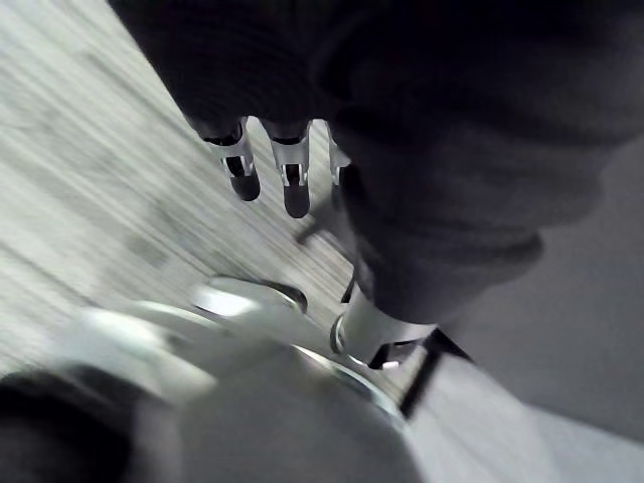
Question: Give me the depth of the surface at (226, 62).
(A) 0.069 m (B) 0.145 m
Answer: (A) 0.069 m

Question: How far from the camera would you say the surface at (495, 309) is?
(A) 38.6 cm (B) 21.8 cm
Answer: (A) 38.6 cm

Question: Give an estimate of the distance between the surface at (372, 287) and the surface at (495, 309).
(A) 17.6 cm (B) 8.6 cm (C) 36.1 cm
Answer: (C) 36.1 cm

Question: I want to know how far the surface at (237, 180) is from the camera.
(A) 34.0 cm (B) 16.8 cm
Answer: (B) 16.8 cm

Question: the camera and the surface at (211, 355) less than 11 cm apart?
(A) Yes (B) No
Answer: (B) No

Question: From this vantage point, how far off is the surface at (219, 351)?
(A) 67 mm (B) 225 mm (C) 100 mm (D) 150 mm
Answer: (D) 150 mm

